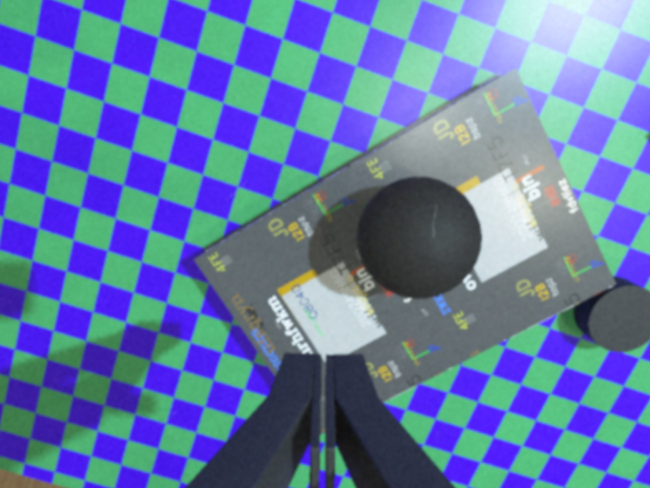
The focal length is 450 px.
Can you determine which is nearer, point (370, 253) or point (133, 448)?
point (370, 253)

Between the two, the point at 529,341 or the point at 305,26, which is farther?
the point at 529,341

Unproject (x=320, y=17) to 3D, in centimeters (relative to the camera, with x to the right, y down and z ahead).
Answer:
(-0.2, -11.8, 23.1)

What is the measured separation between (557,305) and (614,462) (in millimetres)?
139

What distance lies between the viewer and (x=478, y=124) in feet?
0.737

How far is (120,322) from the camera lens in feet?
0.902

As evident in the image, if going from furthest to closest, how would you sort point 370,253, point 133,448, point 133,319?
point 133,448
point 133,319
point 370,253

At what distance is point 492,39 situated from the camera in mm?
235

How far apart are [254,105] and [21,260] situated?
0.550ft

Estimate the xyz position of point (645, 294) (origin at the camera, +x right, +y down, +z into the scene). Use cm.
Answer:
(17.9, 2.8, 25.5)

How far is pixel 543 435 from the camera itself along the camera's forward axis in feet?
0.980

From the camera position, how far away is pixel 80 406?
0.952 ft

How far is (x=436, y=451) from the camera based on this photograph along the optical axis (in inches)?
11.86

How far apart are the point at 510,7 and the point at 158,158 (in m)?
0.204

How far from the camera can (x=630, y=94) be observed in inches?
9.55

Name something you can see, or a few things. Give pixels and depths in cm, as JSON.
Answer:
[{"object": "ball", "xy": [419, 237], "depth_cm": 18.2}, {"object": "cap", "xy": [620, 316], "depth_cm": 25.9}, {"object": "book", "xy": [404, 341], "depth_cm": 25.6}]

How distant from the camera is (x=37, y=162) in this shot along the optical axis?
249 millimetres

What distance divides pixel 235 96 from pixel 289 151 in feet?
0.134
